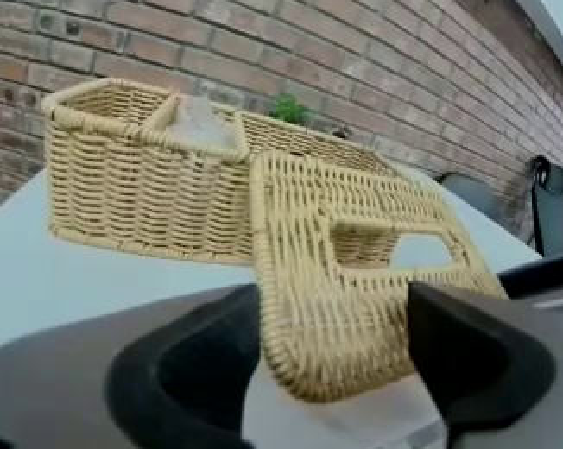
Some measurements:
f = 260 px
point (529, 37) further from lens than point (173, 107)
=> yes
point (518, 92) further from lens than point (313, 201)
=> yes
point (320, 28) further from lens than point (429, 156)
=> no
Report the depth value at point (368, 196).
=> Estimated at 6.4 inches.
Tell me the distance between point (320, 28) and point (529, 37).
=> The distance is about 33.6 inches.
Distance between point (313, 201) and point (173, 107) please
=> approx 6.4 inches
